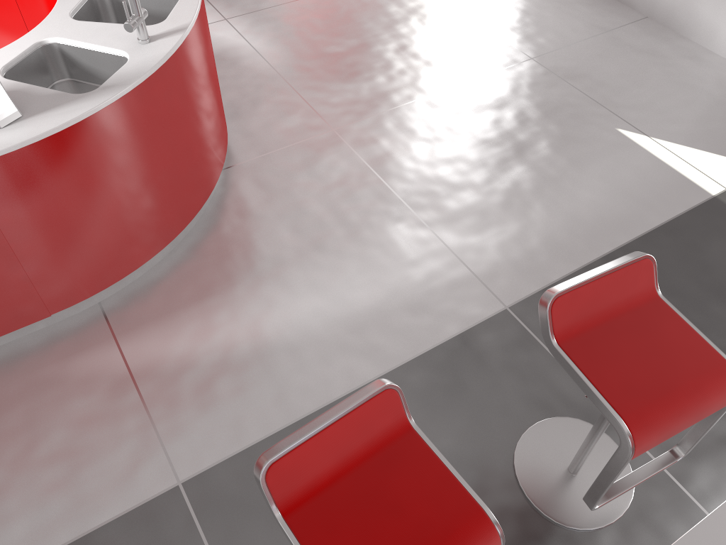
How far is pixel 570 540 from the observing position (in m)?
2.10

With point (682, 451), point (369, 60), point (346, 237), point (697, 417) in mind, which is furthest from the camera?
point (369, 60)

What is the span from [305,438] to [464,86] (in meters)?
3.01

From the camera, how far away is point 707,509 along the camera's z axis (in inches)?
85.5

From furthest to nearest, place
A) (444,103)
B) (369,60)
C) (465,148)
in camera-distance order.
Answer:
(369,60)
(444,103)
(465,148)

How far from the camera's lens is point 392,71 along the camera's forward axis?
13.1 ft

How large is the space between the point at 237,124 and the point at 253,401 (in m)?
1.81

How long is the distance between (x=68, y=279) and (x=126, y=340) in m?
0.33

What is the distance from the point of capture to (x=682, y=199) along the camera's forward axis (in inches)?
127

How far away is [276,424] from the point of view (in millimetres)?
2364

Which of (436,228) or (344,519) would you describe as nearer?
(344,519)

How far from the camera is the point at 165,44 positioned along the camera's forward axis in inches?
97.3

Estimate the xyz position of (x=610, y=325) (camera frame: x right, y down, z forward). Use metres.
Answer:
(0.70, 0.15, 1.76)

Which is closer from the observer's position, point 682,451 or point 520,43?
point 682,451

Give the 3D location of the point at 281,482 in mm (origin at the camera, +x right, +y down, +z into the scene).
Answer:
(-182, 467, 1396)

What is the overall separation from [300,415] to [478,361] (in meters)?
0.75

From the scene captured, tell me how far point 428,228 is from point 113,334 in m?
1.51

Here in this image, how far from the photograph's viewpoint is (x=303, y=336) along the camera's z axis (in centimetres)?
263

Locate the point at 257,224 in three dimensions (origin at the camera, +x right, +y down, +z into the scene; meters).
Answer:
(-0.51, -0.23, 3.07)

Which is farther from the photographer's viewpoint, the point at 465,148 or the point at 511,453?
the point at 465,148

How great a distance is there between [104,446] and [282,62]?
268 centimetres

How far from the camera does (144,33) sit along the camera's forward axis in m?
2.45

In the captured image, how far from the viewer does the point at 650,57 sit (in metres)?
4.14
